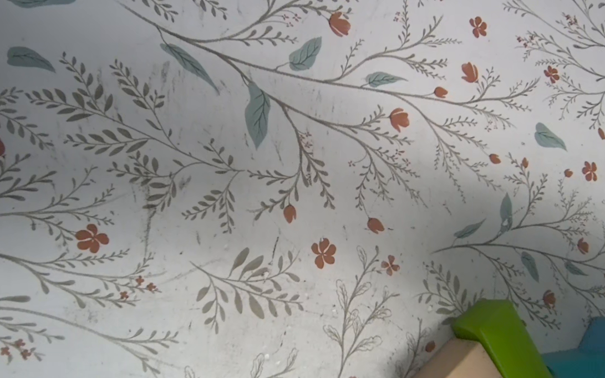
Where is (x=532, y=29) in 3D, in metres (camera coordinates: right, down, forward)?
(0.191, -0.122, 0.310)

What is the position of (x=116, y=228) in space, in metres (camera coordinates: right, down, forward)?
(-0.098, 0.021, 0.207)

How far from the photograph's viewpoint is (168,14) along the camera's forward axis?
9.64 inches

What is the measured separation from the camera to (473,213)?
0.256 meters

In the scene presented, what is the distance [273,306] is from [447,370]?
0.106m

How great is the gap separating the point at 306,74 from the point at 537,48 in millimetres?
201

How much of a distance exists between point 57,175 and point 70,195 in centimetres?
1.2

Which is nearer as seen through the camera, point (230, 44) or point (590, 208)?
point (230, 44)

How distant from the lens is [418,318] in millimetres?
228

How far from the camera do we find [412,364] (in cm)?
22.0

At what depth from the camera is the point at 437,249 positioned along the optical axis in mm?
243

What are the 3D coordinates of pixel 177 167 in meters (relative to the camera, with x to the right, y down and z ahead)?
(-0.071, -0.010, 0.222)

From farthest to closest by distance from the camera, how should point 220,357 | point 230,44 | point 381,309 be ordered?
point 230,44, point 381,309, point 220,357

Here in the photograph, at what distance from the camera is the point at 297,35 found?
26.1cm

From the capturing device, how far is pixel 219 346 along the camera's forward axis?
20.1 cm

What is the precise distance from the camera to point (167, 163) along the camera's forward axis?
22.2 centimetres

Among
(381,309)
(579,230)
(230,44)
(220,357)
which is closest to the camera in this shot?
(220,357)

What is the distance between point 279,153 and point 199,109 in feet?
0.172

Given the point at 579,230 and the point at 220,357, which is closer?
the point at 220,357

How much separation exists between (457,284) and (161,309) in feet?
0.605

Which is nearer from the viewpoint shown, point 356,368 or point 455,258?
point 356,368

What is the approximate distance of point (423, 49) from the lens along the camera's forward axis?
0.921ft

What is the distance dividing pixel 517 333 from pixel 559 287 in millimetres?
79
